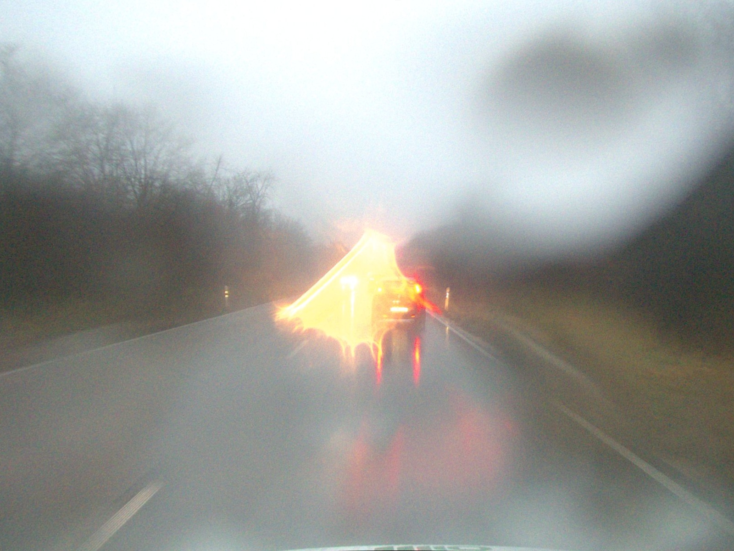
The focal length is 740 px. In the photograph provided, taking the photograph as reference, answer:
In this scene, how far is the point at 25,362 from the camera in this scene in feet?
18.3

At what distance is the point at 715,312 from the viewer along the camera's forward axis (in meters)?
15.9

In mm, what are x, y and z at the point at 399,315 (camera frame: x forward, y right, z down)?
(21849, 969, 1118)

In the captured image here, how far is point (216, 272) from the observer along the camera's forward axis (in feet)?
147

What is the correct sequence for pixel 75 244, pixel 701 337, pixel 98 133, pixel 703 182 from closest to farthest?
pixel 701 337 < pixel 703 182 < pixel 75 244 < pixel 98 133

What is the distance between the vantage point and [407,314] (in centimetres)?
2185

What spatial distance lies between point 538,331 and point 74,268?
47.1 ft

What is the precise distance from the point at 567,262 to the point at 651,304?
45.6ft

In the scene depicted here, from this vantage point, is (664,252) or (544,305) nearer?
(664,252)

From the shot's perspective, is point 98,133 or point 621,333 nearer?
point 621,333

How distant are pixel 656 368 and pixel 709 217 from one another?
28.7 ft

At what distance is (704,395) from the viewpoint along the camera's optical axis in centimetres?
970

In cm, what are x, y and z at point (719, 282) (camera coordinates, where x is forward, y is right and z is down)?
(1623, 786, 14)

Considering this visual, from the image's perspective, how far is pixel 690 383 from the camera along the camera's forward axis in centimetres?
1086

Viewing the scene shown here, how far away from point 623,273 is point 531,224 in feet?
37.3

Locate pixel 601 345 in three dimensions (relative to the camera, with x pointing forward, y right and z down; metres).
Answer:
(17.74, 5.68, 1.62)

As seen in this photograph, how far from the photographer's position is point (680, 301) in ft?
59.6

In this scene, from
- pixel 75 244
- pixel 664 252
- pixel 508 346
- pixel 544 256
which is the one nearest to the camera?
pixel 508 346

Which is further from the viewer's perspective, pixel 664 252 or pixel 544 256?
pixel 544 256

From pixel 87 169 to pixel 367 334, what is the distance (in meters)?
11.9

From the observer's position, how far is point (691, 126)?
18.4m

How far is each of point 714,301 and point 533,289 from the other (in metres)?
15.2

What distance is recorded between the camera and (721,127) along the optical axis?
17.6m
